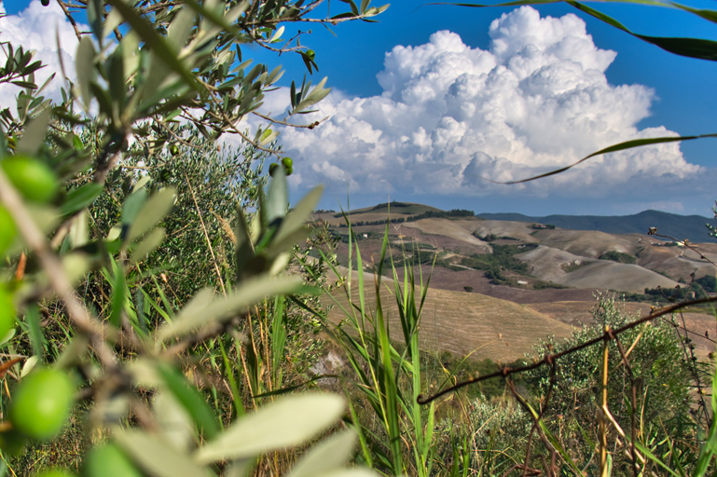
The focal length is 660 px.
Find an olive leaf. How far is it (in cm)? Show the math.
Position in the image: (275, 427)
Endpoints: (195, 457), (343, 401)
Size in pixels = sqrt((343 - 195)^2 + (457 - 401)^2) = 158 px
Actual size ≈ 4.4 cm
Depth = focal length * actual size / size in pixels = 660 * 4.4 / 158 = 18.4 cm
